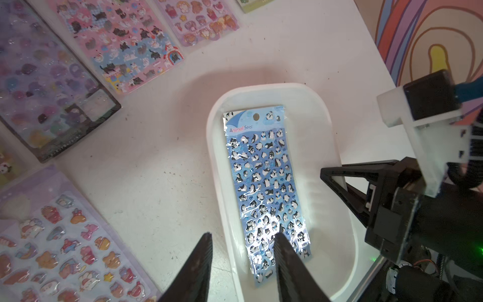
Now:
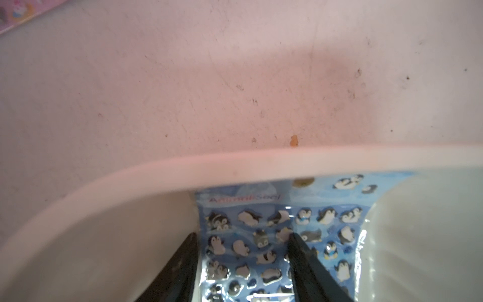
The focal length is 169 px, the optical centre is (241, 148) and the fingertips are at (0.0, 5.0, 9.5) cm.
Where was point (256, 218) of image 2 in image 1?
[247, 138]
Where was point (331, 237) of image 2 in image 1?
[277, 145]
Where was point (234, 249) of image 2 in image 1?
[242, 155]
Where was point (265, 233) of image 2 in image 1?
[252, 146]
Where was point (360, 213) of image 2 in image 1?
[282, 131]
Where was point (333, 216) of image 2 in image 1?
[273, 134]
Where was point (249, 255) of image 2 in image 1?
[248, 157]
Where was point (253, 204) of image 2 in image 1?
[247, 133]
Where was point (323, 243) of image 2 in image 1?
[274, 147]
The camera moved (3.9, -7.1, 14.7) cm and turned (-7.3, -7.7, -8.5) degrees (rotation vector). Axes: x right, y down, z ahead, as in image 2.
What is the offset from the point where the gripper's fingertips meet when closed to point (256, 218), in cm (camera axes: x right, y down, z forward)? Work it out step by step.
In image 1: (247, 138)
Lens distortion: small
Corrected for the turn = (247, 138) rotated by (7.3, 7.7, 8.5) degrees = (273, 119)
Disparity in y = 119 - 218 = -99 px
Pixels from centre = 119 - 148 = -29 px
Depth = (focal length × move down - pixels from centre × move ahead) / disparity = (169 × (-7.1) - (-29) × 14.7) / (-99) = (-1199.9 - (-426.3)) / (-99) = -773.6 / (-99) = 7.8 cm
Right of the camera ≈ 0.7 cm
Down from the camera ≈ 3.0 cm
From the fingertips = (right, down, depth) - fingertips = (0.7, 3.0, 7.8) - (0.0, 5.0, 9.5) = (0.7, -2.0, -1.7) cm
Between the fingers? no
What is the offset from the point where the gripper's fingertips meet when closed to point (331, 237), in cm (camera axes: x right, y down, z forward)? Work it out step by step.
In image 1: (277, 145)
Lens distortion: small
Corrected for the turn = (277, 145) rotated by (7.3, 7.7, 8.5) degrees = (304, 130)
Disparity in y = 130 - 237 = -107 px
Pixels from centre = 130 - 148 = -18 px
Depth = (focal length × move down - pixels from centre × move ahead) / disparity = (169 × (-7.1) - (-18) × 14.7) / (-107) = (-1199.9 - (-264.6)) / (-107) = -935.3 / (-107) = 8.7 cm
Right of the camera ≈ 4.7 cm
Down from the camera ≈ 4.3 cm
From the fingertips = (right, down, depth) - fingertips = (4.7, 4.3, 8.7) - (0.0, 5.0, 9.5) = (4.7, -0.7, -0.8) cm
Between the fingers? maybe
